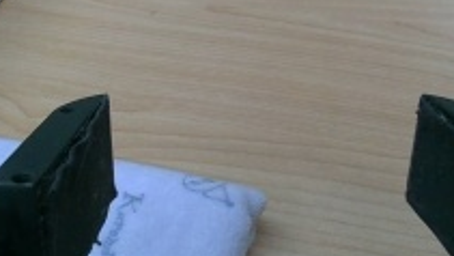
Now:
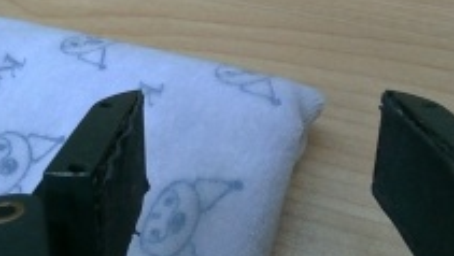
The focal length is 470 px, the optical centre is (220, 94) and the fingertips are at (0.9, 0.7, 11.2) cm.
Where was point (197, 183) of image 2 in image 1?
out of view
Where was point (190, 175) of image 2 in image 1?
out of view
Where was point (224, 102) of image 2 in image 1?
[191, 206]
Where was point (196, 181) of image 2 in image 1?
out of view
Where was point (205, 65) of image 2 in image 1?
[175, 176]
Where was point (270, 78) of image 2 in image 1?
[224, 185]
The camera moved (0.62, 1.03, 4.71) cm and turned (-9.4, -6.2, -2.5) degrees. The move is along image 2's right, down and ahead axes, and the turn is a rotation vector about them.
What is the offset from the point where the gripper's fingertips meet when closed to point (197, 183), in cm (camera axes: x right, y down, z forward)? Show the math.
Match in image 1: out of view, so can't triangulate
Depth ≈ 12.0 cm
Right of the camera = (x - centre x) · depth / focal length = (197 - 220) · 12.0 / 470 = -0.6 cm
Down from the camera = (y - centre y) · depth / focal length = (183 - 94) · 12.0 / 470 = 2.3 cm
Offset = (right, down, depth) - fingertips = (-0.6, 2.3, 12.0) - (0.9, 0.7, 11.2) = (-1.5, 1.6, 0.8) cm
Between the fingers? no
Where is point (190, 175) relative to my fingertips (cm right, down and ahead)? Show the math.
Match in image 1: out of view, so can't triangulate
Depth ≈ 12.2 cm
Right of the camera = (x - centre x) · depth / focal length = (190 - 220) · 12.2 / 470 = -0.8 cm
Down from the camera = (y - centre y) · depth / focal length = (175 - 94) · 12.2 / 470 = 2.1 cm
Offset = (right, down, depth) - fingertips = (-0.8, 2.1, 12.2) - (0.9, 0.7, 11.2) = (-1.7, 1.4, 1.0) cm
Between the fingers? maybe
